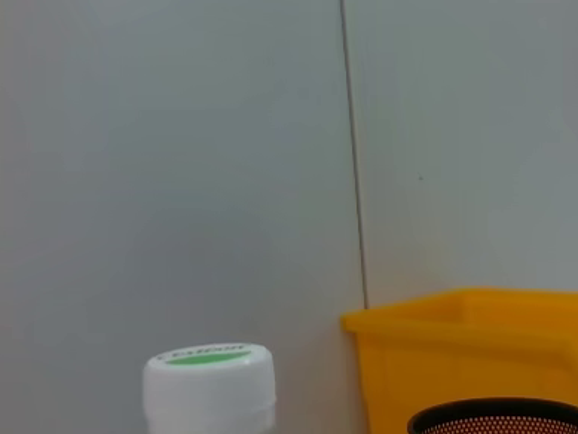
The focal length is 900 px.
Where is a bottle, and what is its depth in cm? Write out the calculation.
Position in the image: (211, 393)
Endpoints: (146, 417), (274, 407)
Span in the image = √((274 - 146)² + (417 - 407)²) = 128 px
Actual span ≈ 2.8 cm
Distance = focal length × actual span / span in the image = 900 × 2.8 / 128 = 19.7 cm
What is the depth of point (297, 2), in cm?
64.1
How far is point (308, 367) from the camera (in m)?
0.615
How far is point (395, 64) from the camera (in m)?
0.715
